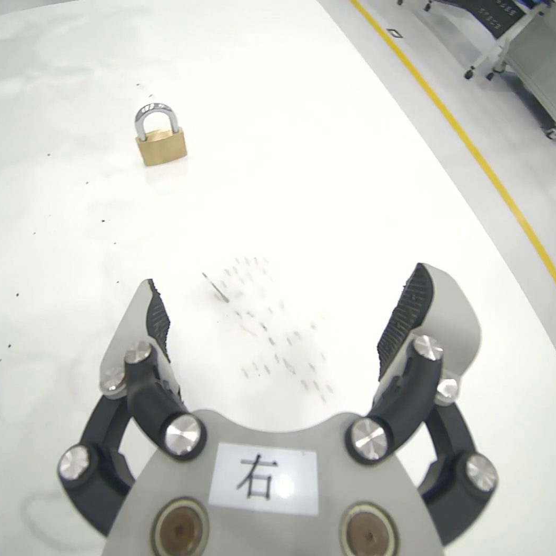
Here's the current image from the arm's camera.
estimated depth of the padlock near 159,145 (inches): 9.5
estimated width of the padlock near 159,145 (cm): 4.2
